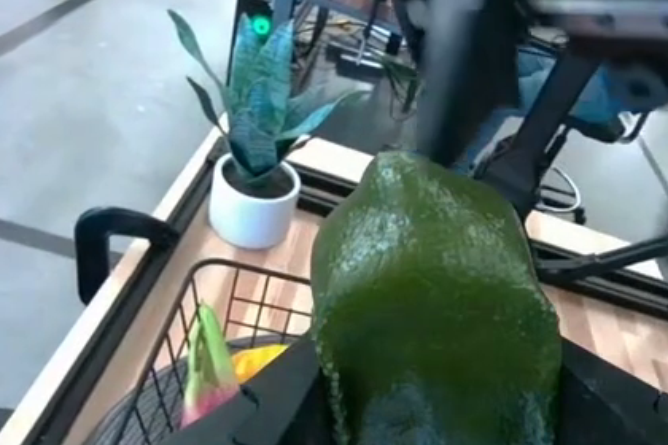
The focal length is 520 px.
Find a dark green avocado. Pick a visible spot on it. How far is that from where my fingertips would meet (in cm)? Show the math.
Where the fingertips would meet: at (442, 352), depth ≈ 11.0 cm
Dark green avocado: at (430, 345), depth ≈ 8.3 cm
Ahead = object depth - fingertip depth = 8.3 - 11.0 = -2.7 cm
Right of the fingertips ≈ -0.4 cm
Down from the fingertips ≈ -0.6 cm
Distance = √(ahead² + right² + down²) = √((-2.7)² + (-0.4)² + (-0.6)²) = 2.8 cm
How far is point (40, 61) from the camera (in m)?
2.076
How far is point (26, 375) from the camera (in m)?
1.206
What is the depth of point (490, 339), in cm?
8.3
